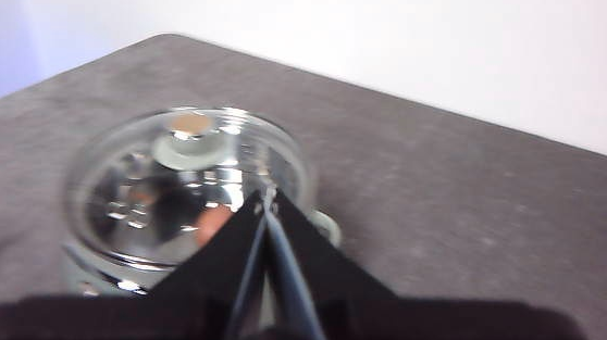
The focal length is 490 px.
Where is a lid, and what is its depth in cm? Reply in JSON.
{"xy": [153, 187], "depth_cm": 56.8}
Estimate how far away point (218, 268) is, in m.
0.086
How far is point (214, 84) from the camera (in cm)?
94.7
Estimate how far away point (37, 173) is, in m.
0.709
